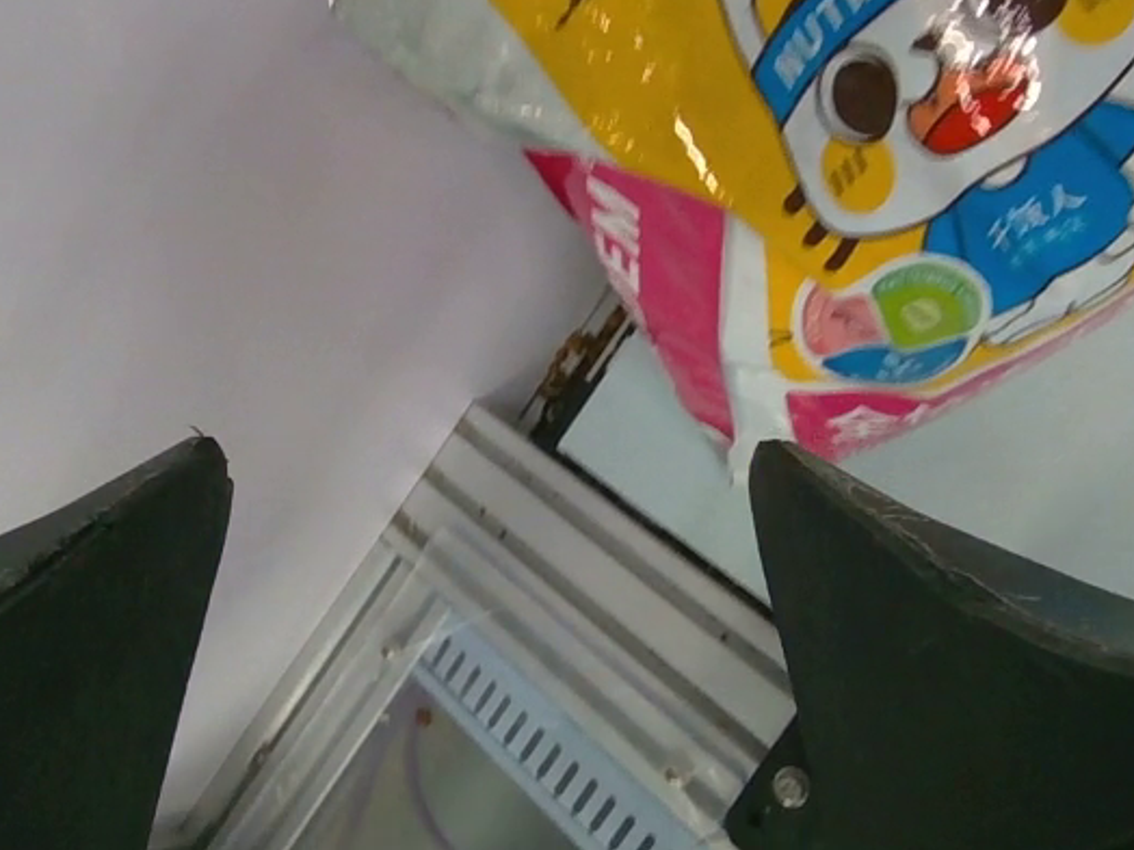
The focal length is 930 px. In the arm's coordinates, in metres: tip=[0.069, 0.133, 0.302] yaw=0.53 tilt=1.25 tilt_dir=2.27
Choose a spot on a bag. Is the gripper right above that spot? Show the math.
Bag: at (910, 74)
Spot straight below the gripper: (804, 579)
Error right in the picture ≈ 0.072 m
Error up in the picture ≈ 0.117 m
Picture right, in the arm's axes = (cos(yaw), sin(yaw)) = (cos(0.53), sin(0.53)) = (0.863, 0.506)
Picture up, in the arm's axes = (-sin(yaw), cos(yaw)) = (-0.506, 0.863)
Move = error right × picture right + error up × picture up = 0.072 × (0.863, 0.506) + 0.117 × (-0.506, 0.863) = (0.003, 0.137) m
New position = tip + move = (0.069, 0.133) + (0.003, 0.137) = (0.072, 0.270) m
Distance to move = √(0.003² + 0.137²) = 0.137 m
Lined up (within 0.02 m)? 0.137 ≥ 0.02, so no
